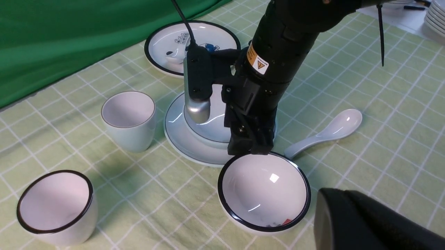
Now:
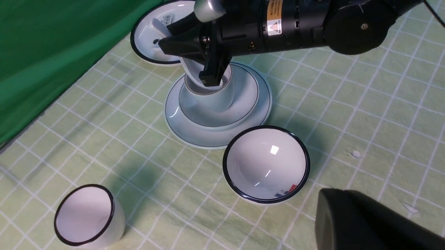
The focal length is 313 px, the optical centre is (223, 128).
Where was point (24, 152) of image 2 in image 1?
[2, 128]
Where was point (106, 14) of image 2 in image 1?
[127, 16]
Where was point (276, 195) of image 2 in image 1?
[268, 226]
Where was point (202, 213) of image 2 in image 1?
[183, 231]
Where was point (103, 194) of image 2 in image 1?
[82, 184]
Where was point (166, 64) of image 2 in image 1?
[177, 74]
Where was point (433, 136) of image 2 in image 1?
[432, 200]
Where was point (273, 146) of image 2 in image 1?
[273, 175]
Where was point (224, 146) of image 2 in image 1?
[221, 165]
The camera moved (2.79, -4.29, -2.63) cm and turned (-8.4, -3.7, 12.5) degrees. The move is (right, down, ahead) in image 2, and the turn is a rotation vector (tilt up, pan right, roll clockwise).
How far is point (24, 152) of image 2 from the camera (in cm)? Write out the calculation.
Match in image 1: (2, 128)
Lens distortion: small
Without the rotation = (2, 128) rotated by (8.4, 3.7, -12.5) degrees = (31, 127)
Shift in y = 127 − 152 = -25 px
Pixels from centre = 127 − 128 = -1 px
Depth = (focal length × move down − pixels from centre × move ahead) ÷ shift = (313 × (-4.29) − (-1) × (-2.63)) ÷ (-25) = (-1342.77 − 2.63) ÷ (-25) = -1345.4 ÷ (-25) = 53.8 cm
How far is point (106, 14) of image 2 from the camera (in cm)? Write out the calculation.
Match in image 1: (127, 16)
Lens distortion: small
Without the rotation = (127, 16) rotated by (8.4, 3.7, -12.5) degrees = (116, -13)
Shift in y = -13 − 14 = -27 px
Pixels from centre = -13 − 128 = -141 px
Depth = (focal length × move down − pixels from centre × move ahead) ÷ shift = (313 × (-4.29) − (-141) × (-2.63)) ÷ (-27) = (-1342.77 − 370.83) ÷ (-27) = -1713.6 ÷ (-27) = 63.5 cm
